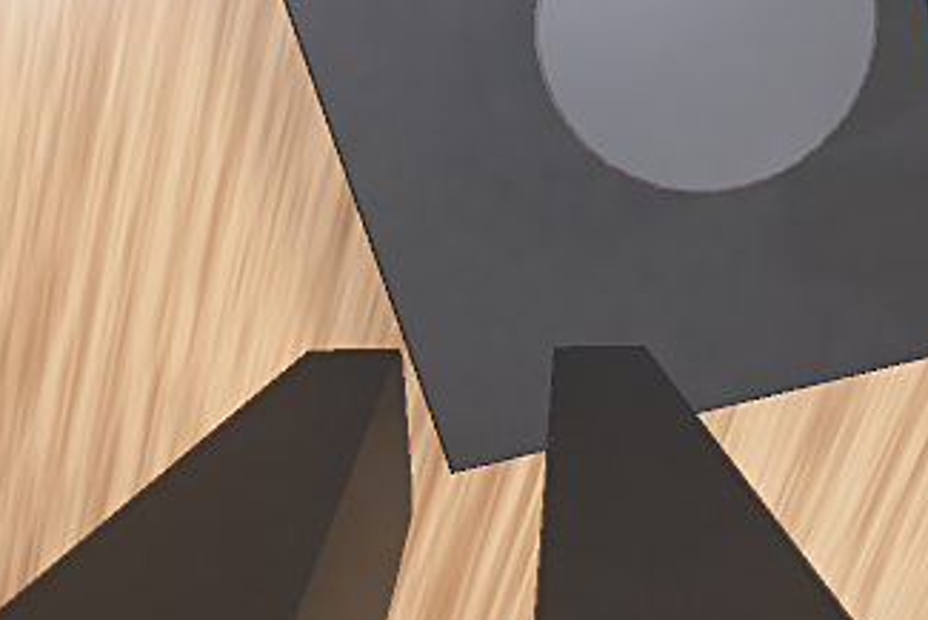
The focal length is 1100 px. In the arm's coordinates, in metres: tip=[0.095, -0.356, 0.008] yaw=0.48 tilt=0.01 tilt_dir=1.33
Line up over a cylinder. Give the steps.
Cylinder: at (703, 18)
Going straight down, the gripper lands at: (523, 181)
Offset right in the picture ≈ 0.022 m
Offset up in the picture ≈ 0.028 m
Picture right, in the arm's axes = (cos(yaw), sin(yaw)) = (cos(0.48), sin(0.48)) = (0.887, 0.462)
Picture up, in the arm's axes = (-sin(yaw), cos(yaw)) = (-0.462, 0.887)
Move = offset right × picture right + offset up × picture up = 0.022 × (0.887, 0.462) + 0.028 × (-0.462, 0.887) = (0.007, 0.035) m
Target = tip + move = (0.095, -0.356) + (0.007, 0.035) = (0.102, -0.321) m
Length of the move = √(0.007² + 0.035²) = 0.036 m
Lined up to begin with (within 0.02 m)? 0.036 ≥ 0.02, so no
